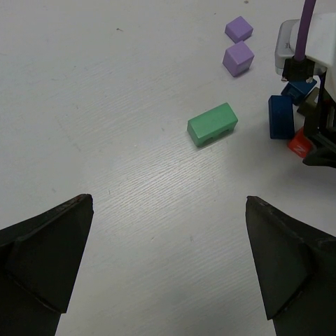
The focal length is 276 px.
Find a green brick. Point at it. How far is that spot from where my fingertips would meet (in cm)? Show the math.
Where the fingertips would meet: pixel (167, 201), depth ≈ 14.9 cm
Green brick: pixel (211, 124), depth ≈ 35.2 cm
Ahead = object depth − fingertip depth = 35.2 − 14.9 = 20.3 cm
Right of the fingertips ≈ 4.9 cm
Down from the fingertips ≈ -7.6 cm
Distance = √(ahead² + right² + down²) = √(20.3² + 4.9² + (-7.6)²) = 22.2 cm
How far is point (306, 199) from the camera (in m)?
0.36
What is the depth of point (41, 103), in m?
0.39
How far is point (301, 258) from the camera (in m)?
0.08
